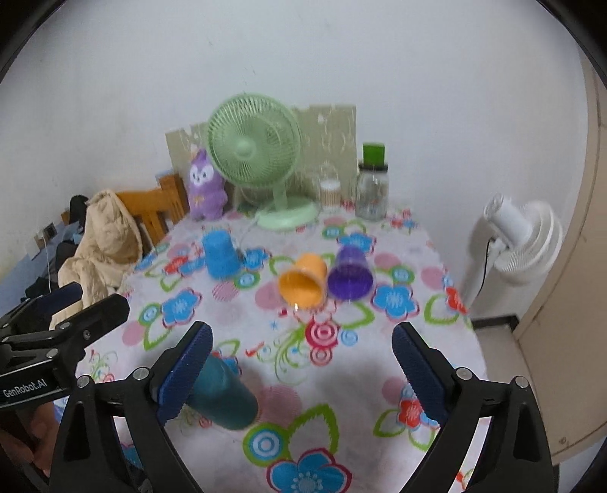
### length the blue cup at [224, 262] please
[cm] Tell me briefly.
Looks like 9.1cm.

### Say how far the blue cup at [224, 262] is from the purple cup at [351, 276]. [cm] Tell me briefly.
Estimated: 22.7cm.

